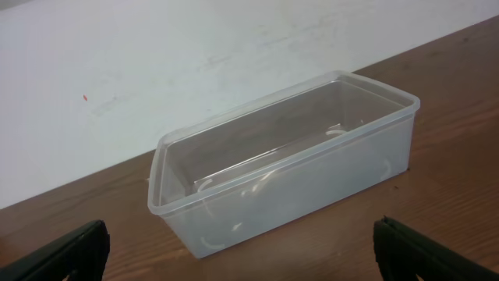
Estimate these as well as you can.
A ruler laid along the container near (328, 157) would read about 30 centimetres.
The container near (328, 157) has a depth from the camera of 27 centimetres.
